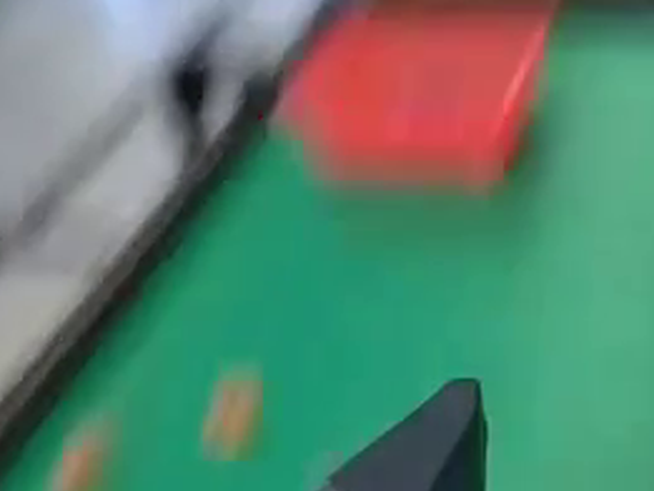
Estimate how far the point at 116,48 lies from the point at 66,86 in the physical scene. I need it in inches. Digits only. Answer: 8.2
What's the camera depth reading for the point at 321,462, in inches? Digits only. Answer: 14.8
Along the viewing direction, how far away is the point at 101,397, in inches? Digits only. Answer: 17.7
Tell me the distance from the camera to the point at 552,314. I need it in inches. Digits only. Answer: 15.9
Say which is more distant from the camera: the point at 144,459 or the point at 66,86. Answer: point at 66,86
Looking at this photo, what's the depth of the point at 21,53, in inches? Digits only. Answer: 109.1
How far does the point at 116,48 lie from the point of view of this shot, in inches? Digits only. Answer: 104.0
